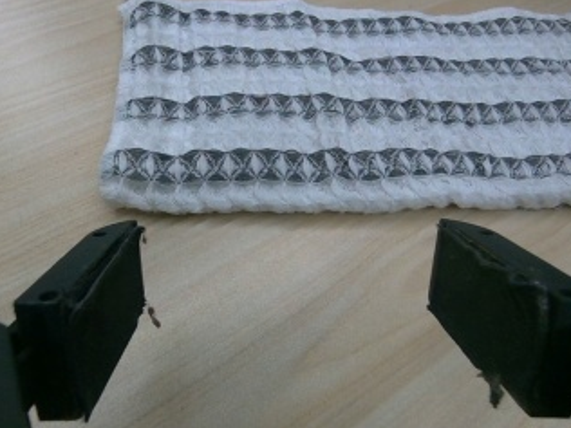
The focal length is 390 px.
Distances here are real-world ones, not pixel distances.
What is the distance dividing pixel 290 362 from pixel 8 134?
14.2 centimetres

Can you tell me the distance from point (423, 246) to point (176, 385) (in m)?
0.096

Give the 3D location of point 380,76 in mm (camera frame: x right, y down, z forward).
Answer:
(44, -65, 188)

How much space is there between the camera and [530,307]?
0.068 metres

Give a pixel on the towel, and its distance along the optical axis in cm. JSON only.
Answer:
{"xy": [365, 114], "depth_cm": 17.4}

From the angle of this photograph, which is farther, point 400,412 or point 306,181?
point 306,181

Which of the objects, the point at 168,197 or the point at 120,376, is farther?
the point at 168,197

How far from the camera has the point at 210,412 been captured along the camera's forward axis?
0.111 metres

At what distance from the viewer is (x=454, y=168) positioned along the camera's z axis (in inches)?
6.43

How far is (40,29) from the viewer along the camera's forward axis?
183mm

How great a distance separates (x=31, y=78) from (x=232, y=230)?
119 millimetres

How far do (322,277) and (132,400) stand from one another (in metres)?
0.070

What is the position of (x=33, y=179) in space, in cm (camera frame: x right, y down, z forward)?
(-9.6, -1.3, 14.2)

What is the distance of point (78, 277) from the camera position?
0.067m

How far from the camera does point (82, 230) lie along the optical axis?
0.135 m

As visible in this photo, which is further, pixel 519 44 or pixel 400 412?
pixel 519 44

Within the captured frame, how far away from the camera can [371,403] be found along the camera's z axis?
117 mm

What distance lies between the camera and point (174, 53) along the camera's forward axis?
0.183m
